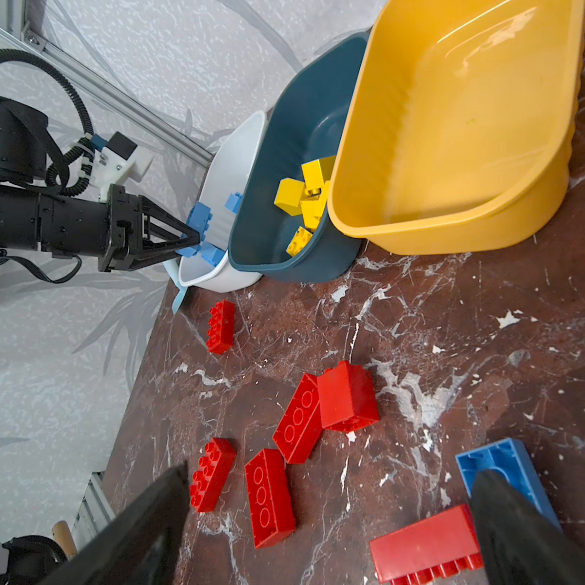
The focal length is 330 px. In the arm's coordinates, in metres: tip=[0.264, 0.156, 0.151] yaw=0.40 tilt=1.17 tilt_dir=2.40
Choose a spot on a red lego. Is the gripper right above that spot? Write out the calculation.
Red lego: at (267, 490)
Going straight down, the gripper lands at: (501, 489)
Error right in the image ≈ -0.185 m
Error up in the image ≈ 0.002 m
Image right, in the arm's axes = (cos(yaw), sin(yaw)) = (cos(0.40), sin(0.40)) = (0.921, 0.389)
Image up, in the arm's axes = (-sin(yaw), cos(yaw)) = (-0.389, 0.921)
Move = error right * image right + error up * image up = -0.185 * (0.921, 0.389) + 0.002 * (-0.389, 0.921) = (-0.171, -0.070) m
Goal = tip + move = (0.264, 0.156) + (-0.171, -0.070) = (0.093, 0.086) m
Distance to move = sqrt((-0.171)^2 + (-0.070)^2) = 0.185 m
Lined up (within 0.02 m)? 0.185 >= 0.02, so no
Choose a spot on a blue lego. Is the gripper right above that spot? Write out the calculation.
Blue lego: at (504, 456)
Going straight down, the gripper lands at: (501, 489)
Error right in the image ≈ 0.012 m
Error up in the image ≈ 0.013 m
Image right, in the arm's axes = (cos(yaw), sin(yaw)) = (cos(0.40), sin(0.40)) = (0.921, 0.389)
Image up, in the arm's axes = (-sin(yaw), cos(yaw)) = (-0.389, 0.921)
Move = error right * image right + error up * image up = 0.012 * (0.921, 0.389) + 0.013 * (-0.389, 0.921) = (0.006, 0.017) m
Goal = tip + move = (0.264, 0.156) + (0.006, 0.017) = (0.270, 0.173) m
Distance to move = sqrt(0.006^2 + 0.017^2) = 0.018 m
Lined up (within 0.02 m)? 0.018 < 0.02, so yes
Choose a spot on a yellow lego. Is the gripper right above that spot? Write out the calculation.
Yellow lego: at (290, 193)
Going straight down, the gripper lands at: (501, 489)
Error right in the image ≈ -0.155 m
Error up in the image ≈ 0.296 m
Image right, in the arm's axes = (cos(yaw), sin(yaw)) = (cos(0.40), sin(0.40)) = (0.921, 0.389)
Image up, in the arm's axes = (-sin(yaw), cos(yaw)) = (-0.389, 0.921)
Move = error right * image right + error up * image up = -0.155 * (0.921, 0.389) + 0.296 * (-0.389, 0.921) = (-0.258, 0.212) m
Goal = tip + move = (0.264, 0.156) + (-0.258, 0.212) = (0.006, 0.368) m
Distance to move = sqrt((-0.258)^2 + 0.212^2) = 0.334 m
Lined up (within 0.02 m)? 0.334 >= 0.02, so no
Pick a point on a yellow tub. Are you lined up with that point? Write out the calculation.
Yellow tub: at (449, 179)
Going straight down, the gripper lands at: (501, 489)
Error right in the image ≈ 0.017 m (as if seen from straight overhead; perspective puts the point's pixel left of the landing spot)
Error up in the image ≈ 0.208 m
Image right, in the arm's axes = (cos(yaw), sin(yaw)) = (cos(0.40), sin(0.40)) = (0.921, 0.389)
Image up, in the arm's axes = (-sin(yaw), cos(yaw)) = (-0.389, 0.921)
Move = error right * image right + error up * image up = 0.017 * (0.921, 0.389) + 0.208 * (-0.389, 0.921) = (-0.065, 0.198) m
Goal = tip + move = (0.264, 0.156) + (-0.065, 0.198) = (0.199, 0.354) m
Distance to move = sqrt((-0.065)^2 + 0.198^2) = 0.208 m
Lined up (within 0.02 m)? 0.208 >= 0.02, so no
